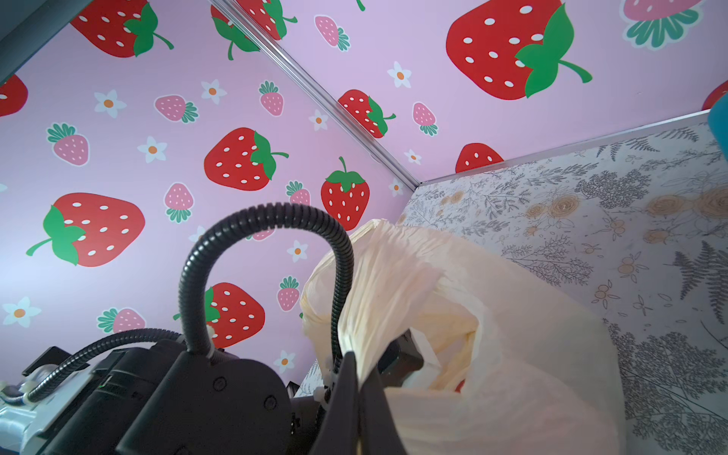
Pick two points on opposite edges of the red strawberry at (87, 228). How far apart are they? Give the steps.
Actual size ≈ 16.1 cm
Opposite edges: (80, 264), (94, 194)
Apparent size = sqrt((94 - 80)^2 + (264 - 194)^2) = 71 px
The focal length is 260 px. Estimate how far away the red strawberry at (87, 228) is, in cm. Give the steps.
Depth = focal length * actual size / apparent size = 260 * 16.1 / 71 = 59.0 cm
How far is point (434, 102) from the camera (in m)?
0.59
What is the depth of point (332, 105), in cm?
81.5
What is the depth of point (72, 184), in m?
0.60
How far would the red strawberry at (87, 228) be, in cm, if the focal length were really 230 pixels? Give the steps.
Depth = focal length * actual size / apparent size = 230 * 16.1 / 71 = 52.2 cm
